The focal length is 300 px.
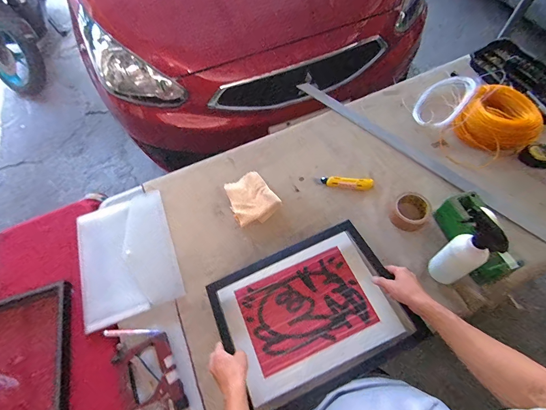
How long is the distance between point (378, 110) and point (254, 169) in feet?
1.55

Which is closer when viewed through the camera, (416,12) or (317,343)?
(317,343)

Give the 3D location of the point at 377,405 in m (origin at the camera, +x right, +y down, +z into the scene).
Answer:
(0.154, 0.294, 0.436)

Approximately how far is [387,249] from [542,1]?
2.34m

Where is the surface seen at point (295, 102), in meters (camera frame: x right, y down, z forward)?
(0.097, -0.432, 1.249)

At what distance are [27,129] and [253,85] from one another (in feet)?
6.77

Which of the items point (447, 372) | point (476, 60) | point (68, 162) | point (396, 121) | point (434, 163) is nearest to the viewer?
point (447, 372)

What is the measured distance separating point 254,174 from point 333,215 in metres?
0.26

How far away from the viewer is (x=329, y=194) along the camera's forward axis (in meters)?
0.86

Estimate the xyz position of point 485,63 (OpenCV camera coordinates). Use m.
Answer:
(0.760, -0.505, 1.052)

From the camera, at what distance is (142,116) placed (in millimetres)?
1283

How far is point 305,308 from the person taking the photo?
71.5cm

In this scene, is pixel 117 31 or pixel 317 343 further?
pixel 117 31

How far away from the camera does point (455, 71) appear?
104.8 centimetres

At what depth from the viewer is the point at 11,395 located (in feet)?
2.89

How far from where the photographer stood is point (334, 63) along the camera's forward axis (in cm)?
124.0

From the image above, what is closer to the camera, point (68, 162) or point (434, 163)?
point (434, 163)

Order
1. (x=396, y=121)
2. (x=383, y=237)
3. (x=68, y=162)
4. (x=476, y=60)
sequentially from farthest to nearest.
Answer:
(x=68, y=162), (x=476, y=60), (x=396, y=121), (x=383, y=237)

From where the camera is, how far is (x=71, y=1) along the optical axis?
1.20m

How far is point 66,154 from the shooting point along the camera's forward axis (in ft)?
6.92

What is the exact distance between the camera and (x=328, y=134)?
38.06 inches

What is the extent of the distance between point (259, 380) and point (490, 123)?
93.3cm

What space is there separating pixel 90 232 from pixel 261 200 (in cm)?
47.7
